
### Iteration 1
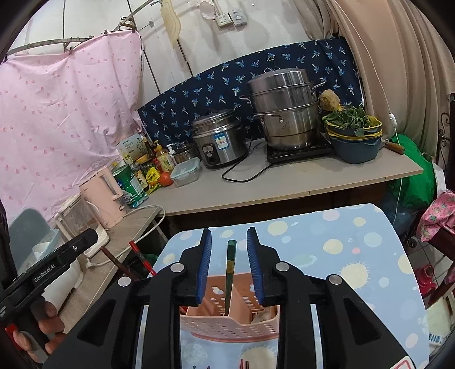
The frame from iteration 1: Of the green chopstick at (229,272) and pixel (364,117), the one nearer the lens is the green chopstick at (229,272).

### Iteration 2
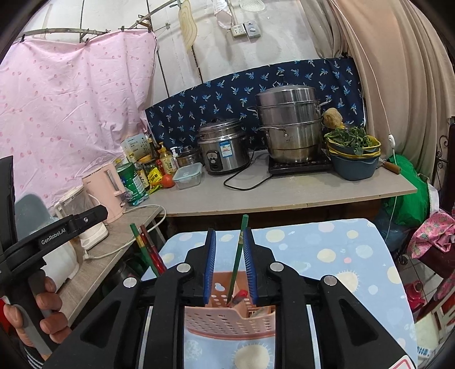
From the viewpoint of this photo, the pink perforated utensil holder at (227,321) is 20 centimeters away.
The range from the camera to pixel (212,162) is 86 centimeters.
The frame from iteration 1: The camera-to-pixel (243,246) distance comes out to 44 centimeters.
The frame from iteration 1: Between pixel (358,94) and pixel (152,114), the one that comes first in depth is pixel (358,94).
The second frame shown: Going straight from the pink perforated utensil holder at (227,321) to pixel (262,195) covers 49 centimeters.
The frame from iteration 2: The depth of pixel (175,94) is 111 centimeters.
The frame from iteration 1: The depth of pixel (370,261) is 26 centimeters.
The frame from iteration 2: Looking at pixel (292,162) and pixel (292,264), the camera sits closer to pixel (292,264).
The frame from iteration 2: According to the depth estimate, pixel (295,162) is 70 centimeters from the camera.
